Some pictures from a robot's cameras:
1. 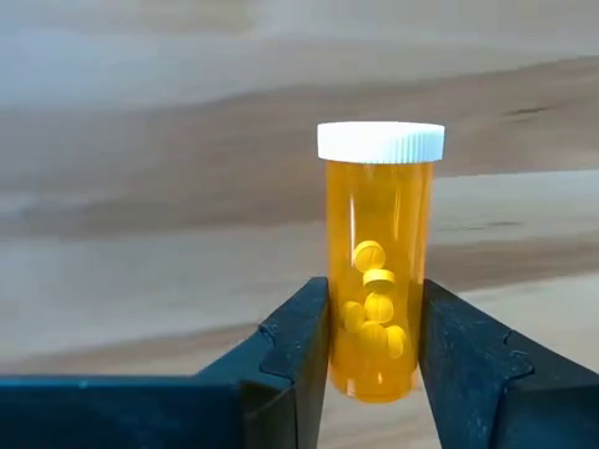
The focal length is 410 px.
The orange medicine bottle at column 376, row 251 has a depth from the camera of 0.08 m.
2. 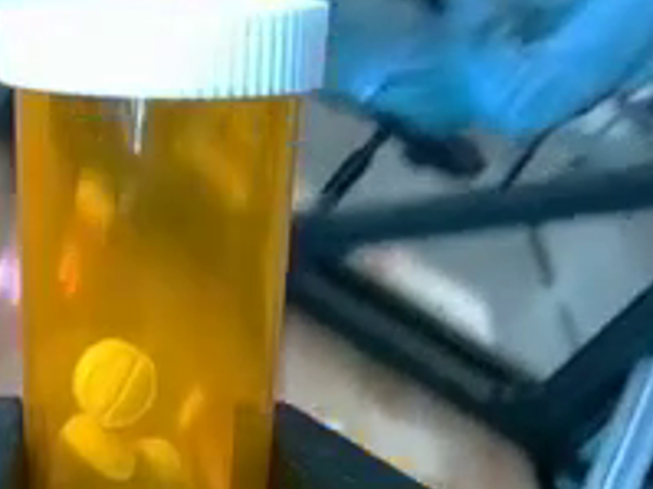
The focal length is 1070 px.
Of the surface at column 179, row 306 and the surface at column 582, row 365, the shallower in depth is the surface at column 179, row 306.
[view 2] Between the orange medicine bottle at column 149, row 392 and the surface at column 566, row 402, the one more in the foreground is the orange medicine bottle at column 149, row 392.
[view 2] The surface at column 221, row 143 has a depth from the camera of 0.09 m.
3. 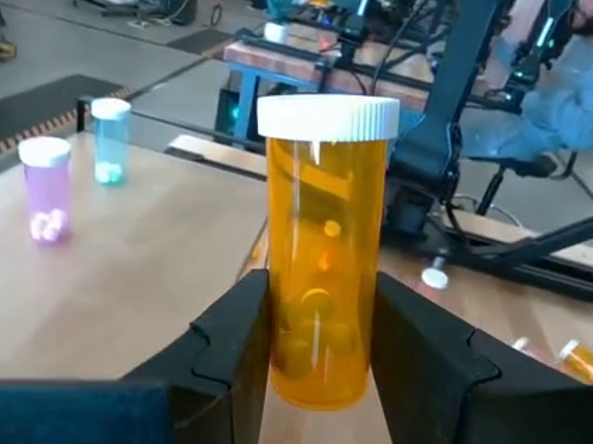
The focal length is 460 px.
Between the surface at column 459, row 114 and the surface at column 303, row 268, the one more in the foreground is the surface at column 303, row 268.
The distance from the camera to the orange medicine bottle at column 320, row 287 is 0.09 m.
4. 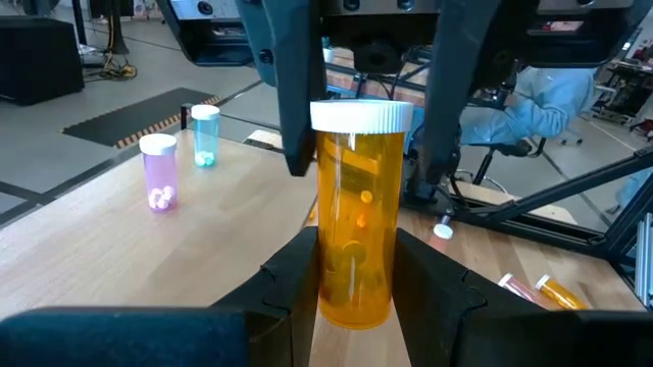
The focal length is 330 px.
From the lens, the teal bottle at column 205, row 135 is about 0.34 m away.
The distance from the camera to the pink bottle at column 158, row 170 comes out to 0.26 m.
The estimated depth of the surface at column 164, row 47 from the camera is 4.53 m.
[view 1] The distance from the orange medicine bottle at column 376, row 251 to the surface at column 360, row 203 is 0.01 m.
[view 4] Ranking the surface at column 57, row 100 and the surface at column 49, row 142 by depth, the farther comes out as the surface at column 57, row 100.
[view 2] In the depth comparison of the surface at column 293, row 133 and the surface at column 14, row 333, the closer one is the surface at column 293, row 133.
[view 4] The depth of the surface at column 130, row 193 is 0.29 m.
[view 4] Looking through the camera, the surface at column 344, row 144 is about 0.08 m away.
